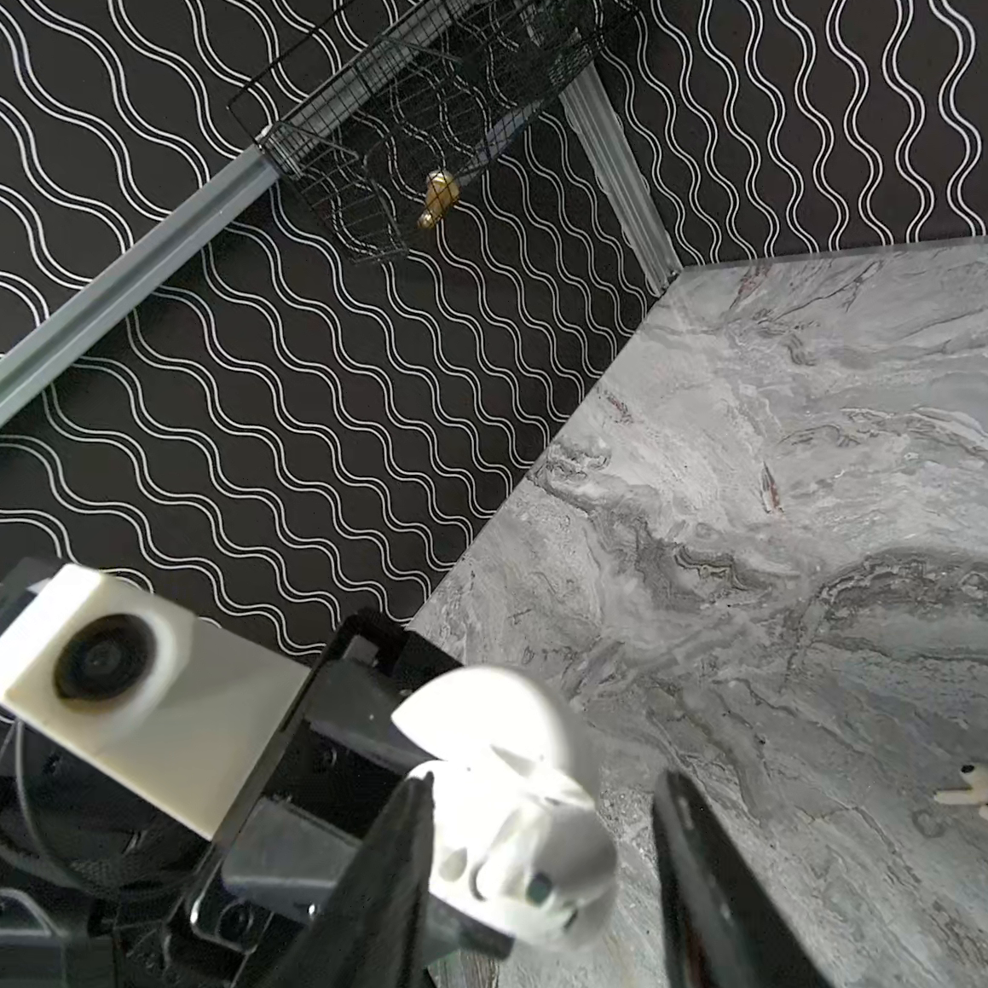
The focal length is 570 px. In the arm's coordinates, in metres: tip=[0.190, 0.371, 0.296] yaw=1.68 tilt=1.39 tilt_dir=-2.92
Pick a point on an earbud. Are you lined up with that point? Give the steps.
Earbud: pixel (985, 781)
Where the gripper would land if lowered vertically: (561, 824)
Offset right in the image ≈ 0.091 m
Offset up in the image ≈ 0.088 m
Image right, in the arm's axes = (cos(yaw), sin(yaw)) = (cos(1.68), sin(1.68)) = (-0.109, 0.994)
Image up, in the arm's axes = (-sin(yaw), cos(yaw)) = (-0.994, -0.109)
Move = offset right * image right + offset up * image up = 0.091 * (-0.109, 0.994) + 0.088 * (-0.994, -0.109) = (-0.097, 0.081) m
Target = tip + move = (0.190, 0.371) + (-0.097, 0.081) = (0.093, 0.452) m
Length of the move = sqrt((-0.097)^2 + 0.081^2) = 0.126 m
Lined up (within 0.02 m)? 0.126 >= 0.02, so no
